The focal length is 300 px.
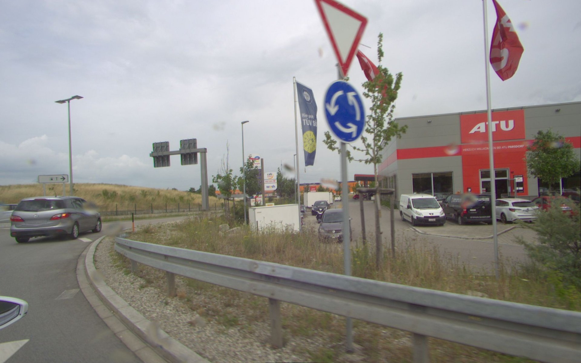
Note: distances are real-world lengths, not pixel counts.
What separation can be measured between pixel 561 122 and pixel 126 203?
5413 cm

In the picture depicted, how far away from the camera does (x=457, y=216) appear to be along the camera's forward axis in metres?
18.6

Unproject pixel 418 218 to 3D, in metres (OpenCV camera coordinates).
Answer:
(7.84, 1.84, 18.17)

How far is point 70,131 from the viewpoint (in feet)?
64.6

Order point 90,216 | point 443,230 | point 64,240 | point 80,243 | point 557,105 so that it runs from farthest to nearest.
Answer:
point 557,105
point 443,230
point 90,216
point 64,240
point 80,243

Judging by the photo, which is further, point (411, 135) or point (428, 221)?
point (411, 135)

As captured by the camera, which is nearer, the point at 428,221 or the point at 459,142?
the point at 428,221

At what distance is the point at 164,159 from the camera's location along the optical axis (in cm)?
3748

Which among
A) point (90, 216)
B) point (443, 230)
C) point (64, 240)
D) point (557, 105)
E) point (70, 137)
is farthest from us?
point (557, 105)

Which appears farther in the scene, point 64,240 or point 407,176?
point 407,176

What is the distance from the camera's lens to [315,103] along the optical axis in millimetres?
2787

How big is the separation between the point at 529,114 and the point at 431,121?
8544mm

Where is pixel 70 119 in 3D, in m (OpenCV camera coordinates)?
(-14.66, -4.30, 19.72)

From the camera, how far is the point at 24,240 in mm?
10520

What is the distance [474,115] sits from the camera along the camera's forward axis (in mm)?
28769

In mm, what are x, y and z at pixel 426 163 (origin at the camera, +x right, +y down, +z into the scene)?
(13574, -2221, 29654)

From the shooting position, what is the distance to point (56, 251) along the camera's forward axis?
8372 mm

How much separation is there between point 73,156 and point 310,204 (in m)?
25.4

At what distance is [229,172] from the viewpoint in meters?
21.1

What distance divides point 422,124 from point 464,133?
13.0 feet

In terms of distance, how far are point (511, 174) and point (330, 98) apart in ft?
107

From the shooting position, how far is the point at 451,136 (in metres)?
29.2

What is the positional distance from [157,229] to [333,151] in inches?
434
